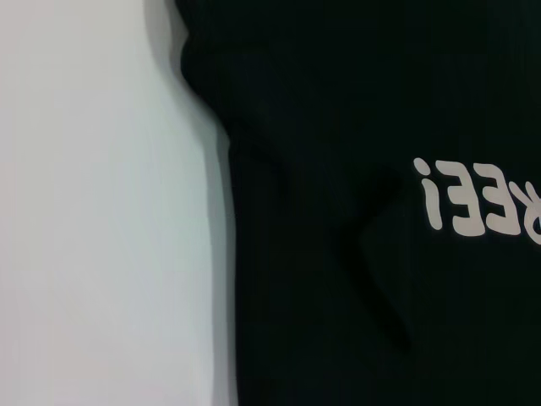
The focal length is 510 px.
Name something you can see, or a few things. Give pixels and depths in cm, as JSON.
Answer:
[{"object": "shirt", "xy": [356, 127], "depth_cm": 30.8}]

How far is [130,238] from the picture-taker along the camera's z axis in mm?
211

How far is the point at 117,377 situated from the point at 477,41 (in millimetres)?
390

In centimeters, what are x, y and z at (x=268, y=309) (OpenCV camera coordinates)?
(0.2, 4.6, 22.6)

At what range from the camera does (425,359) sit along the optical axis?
0.269 m

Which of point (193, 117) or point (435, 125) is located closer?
point (193, 117)

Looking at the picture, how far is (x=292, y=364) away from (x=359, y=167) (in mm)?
123

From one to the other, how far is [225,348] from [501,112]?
313 mm

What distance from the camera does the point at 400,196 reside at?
290mm

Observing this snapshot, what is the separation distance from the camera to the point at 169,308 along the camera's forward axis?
8.23 inches

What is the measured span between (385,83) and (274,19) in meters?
0.089

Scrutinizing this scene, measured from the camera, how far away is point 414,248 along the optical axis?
29.4 centimetres

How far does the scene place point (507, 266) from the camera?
0.340m

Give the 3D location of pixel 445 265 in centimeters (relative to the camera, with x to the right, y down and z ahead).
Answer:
(10.7, 3.5, 30.6)

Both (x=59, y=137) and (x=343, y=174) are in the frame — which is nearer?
(x=59, y=137)

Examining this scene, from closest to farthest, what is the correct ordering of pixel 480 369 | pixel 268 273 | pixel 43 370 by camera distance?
pixel 43 370, pixel 268 273, pixel 480 369

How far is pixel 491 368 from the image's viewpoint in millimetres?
297

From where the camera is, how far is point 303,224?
9.79 inches
